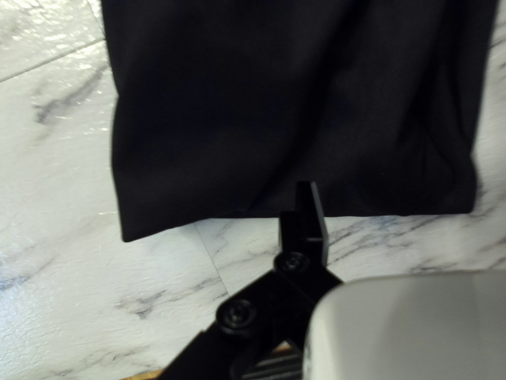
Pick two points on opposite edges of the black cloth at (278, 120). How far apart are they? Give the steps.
Actual size ≈ 22.3 cm
Opposite edges: (114, 120), (476, 120)
Size in the image = 476 - 114 = 362 px
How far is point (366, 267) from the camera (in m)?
0.29
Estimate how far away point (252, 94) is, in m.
0.20
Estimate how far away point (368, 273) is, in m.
0.29
